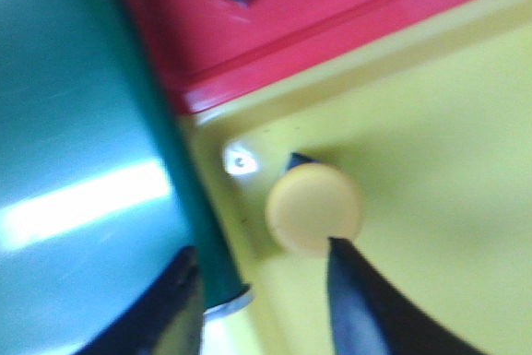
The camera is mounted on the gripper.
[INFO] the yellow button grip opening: 1.5 inches
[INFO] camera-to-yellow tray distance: 9.9 inches
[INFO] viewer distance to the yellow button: 7.0 inches
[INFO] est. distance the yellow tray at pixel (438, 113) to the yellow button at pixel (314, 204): 4.5 inches
